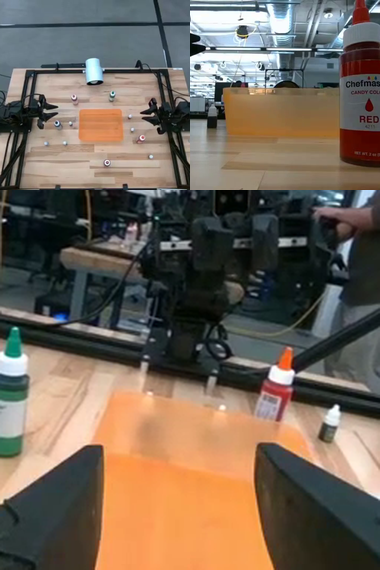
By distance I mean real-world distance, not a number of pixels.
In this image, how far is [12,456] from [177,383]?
1.113 ft

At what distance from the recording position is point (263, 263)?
55.1cm

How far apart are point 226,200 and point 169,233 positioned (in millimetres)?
82

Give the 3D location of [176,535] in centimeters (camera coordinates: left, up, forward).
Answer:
(1.2, -12.6, 38.9)

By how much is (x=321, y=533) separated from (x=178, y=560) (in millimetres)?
310

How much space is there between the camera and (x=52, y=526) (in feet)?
0.218

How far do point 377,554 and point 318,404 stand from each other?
74.3cm

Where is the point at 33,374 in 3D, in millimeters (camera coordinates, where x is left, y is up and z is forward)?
(214, 7, 638)

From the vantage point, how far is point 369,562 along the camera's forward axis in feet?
0.209

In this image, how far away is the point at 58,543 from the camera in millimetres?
68

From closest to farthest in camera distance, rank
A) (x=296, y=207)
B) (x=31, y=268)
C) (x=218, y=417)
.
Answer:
(x=218, y=417) < (x=296, y=207) < (x=31, y=268)

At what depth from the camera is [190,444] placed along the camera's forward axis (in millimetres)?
501

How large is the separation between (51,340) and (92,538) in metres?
0.711

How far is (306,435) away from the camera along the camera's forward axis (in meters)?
0.656

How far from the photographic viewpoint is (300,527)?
8.3 cm

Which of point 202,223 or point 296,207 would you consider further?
point 296,207

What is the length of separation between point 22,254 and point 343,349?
3.722 meters

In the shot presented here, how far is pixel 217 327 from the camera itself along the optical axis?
0.790m

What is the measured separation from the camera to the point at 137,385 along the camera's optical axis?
0.692 meters

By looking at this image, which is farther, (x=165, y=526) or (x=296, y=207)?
(x=296, y=207)

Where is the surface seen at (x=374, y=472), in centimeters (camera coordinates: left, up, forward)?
(-21.8, -11.1, 59.5)

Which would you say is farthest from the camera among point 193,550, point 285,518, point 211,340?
point 211,340

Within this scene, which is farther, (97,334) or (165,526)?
(97,334)
